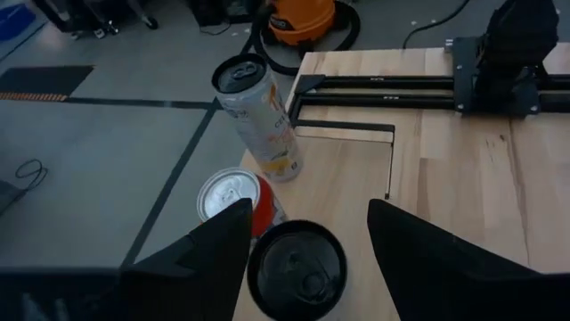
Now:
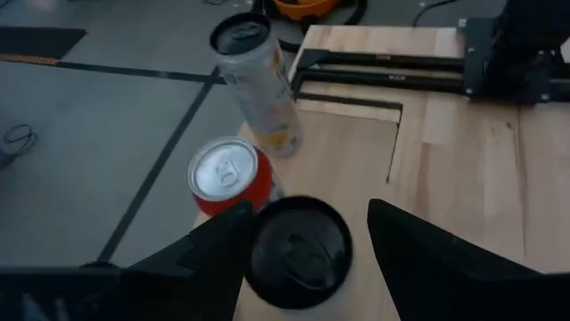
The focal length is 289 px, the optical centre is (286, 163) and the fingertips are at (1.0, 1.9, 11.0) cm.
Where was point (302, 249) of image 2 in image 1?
[302, 269]
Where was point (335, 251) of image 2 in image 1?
[332, 269]
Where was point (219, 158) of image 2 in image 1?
[224, 187]
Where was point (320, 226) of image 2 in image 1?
[318, 247]
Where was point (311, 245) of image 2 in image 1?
[310, 265]
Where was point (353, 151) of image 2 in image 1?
[350, 172]
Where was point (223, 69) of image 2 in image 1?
[225, 106]
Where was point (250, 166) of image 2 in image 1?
[254, 193]
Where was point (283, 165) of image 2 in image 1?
[284, 190]
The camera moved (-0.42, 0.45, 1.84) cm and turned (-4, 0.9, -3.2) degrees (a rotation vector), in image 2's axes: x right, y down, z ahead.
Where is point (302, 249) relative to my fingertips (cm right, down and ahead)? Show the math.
Match in image 1: (302, 269)
Lens distortion: small
Corrected for the turn = (302, 269) rotated by (4, -0.9, 3.2) degrees = (292, 247)
Shift in x = 292 - 302 = -10 px
Pixels from centre = 292 - 286 = 6 px
Depth = (focal length × move right - pixels from centre × move ahead) / shift = (289 × (-0.42) - 6 × 1.84) / (-10) = (-121.38 - 11.04) / (-10) = -132.42 / (-10) = 13.2 cm
Right of the camera = (x - centre x) × depth / focal length = (302 - 286) × 13.2 / 289 = 0.7 cm
Down from the camera = (y - centre y) × depth / focal length = (249 - 163) × 13.2 / 289 = 3.9 cm
From the fingertips = (right, down, depth) - fingertips = (0.7, 3.9, 13.2) - (1.0, 1.9, 11.0) = (-0.3, 2.0, 2.2) cm
Between the fingers? no
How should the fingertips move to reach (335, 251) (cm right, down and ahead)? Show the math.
Match in image 1: (332, 269)
Lens distortion: small
Corrected for the turn = (332, 269) rotated by (4, -0.9, 3.2) degrees = (321, 249)
Shift in x = 321 - 335 = -14 px
Pixels from centre = 321 - 286 = 35 px
Depth = (focal length × move right - pixels from centre × move ahead) / shift = (289 × (-0.42) - 35 × 1.84) / (-14) = (-121.38 - 64.4) / (-14) = -185.78 / (-14) = 13.3 cm
Right of the camera = (x - centre x) × depth / focal length = (335 - 286) × 13.3 / 289 = 2.3 cm
Down from the camera = (y - centre y) × depth / focal length = (251 - 163) × 13.3 / 289 = 4.0 cm
From the fingertips = (right, down, depth) - fingertips = (2.3, 4.0, 13.3) - (1.0, 1.9, 11.0) = (1.3, 2.1, 2.3) cm
Between the fingers? no
